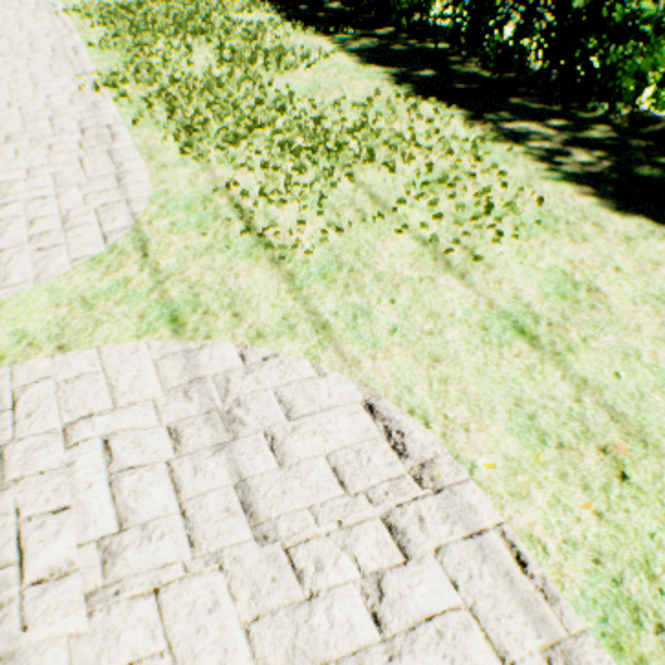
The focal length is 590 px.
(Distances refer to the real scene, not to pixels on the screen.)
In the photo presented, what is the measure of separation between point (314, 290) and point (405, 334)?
1068 millimetres

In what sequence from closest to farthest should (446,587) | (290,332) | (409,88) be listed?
(446,587), (290,332), (409,88)

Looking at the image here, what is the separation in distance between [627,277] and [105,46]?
11.6 metres

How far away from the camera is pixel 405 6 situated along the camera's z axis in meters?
12.6

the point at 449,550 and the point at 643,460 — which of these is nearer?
the point at 449,550

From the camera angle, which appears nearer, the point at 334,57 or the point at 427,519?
the point at 427,519

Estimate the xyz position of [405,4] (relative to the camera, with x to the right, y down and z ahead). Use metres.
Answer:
(1.39, -6.14, 12.59)

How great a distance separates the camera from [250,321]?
5292 millimetres

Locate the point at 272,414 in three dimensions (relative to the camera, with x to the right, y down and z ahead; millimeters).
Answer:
(-453, 639, 4316)

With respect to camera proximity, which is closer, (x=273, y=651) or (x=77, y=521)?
(x=273, y=651)

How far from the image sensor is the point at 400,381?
461cm

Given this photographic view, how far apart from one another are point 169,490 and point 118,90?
29.0 feet

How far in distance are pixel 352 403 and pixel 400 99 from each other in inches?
278

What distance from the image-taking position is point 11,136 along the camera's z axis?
29.9 ft

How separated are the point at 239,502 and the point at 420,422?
1448 millimetres

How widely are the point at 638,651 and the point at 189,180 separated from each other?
22.7 ft

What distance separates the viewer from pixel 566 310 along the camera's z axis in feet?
17.6

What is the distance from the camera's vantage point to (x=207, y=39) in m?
13.4

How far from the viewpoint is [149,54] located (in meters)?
12.5

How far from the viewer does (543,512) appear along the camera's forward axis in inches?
141

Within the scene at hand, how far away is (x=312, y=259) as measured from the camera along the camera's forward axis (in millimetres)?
6148

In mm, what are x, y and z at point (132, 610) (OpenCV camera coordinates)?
(-1123, 1568, 3050)

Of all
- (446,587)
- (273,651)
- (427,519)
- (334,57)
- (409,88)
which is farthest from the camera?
(334,57)
